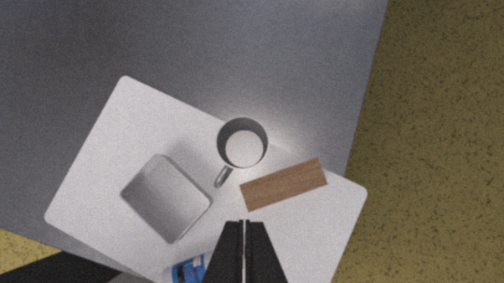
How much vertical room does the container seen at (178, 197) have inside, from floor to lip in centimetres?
About 3.7 cm
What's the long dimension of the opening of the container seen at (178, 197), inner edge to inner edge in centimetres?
About 11.2 cm
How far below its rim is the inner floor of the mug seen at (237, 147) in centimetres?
About 7.5 cm
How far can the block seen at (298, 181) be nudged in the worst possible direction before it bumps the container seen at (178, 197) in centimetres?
About 5.1 cm
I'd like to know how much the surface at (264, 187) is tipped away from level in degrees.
About 0°
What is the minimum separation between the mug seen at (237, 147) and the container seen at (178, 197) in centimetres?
About 2.1 cm
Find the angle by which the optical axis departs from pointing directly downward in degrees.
About 8°
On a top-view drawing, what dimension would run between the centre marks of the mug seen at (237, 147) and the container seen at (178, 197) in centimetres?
About 14.5 cm
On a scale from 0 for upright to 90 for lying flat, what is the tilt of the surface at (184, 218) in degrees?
About 90°
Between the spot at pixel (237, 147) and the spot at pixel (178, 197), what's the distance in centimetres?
About 12.7 cm
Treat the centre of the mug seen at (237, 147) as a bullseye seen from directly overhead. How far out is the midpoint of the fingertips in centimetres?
About 7.6 cm
